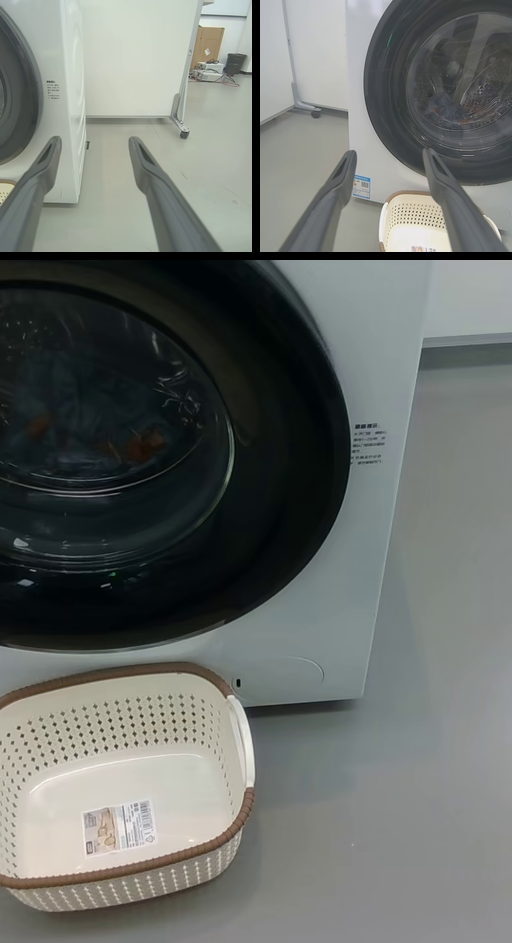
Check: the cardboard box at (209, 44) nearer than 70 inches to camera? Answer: No
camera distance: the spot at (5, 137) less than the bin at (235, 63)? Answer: Yes
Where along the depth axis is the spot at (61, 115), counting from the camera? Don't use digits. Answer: Sixteen inches
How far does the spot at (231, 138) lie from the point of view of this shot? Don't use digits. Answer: Forty-five inches
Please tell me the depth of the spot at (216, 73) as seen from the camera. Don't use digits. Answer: Ninety-six inches
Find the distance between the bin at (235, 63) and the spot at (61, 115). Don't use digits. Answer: One hundred eight inches
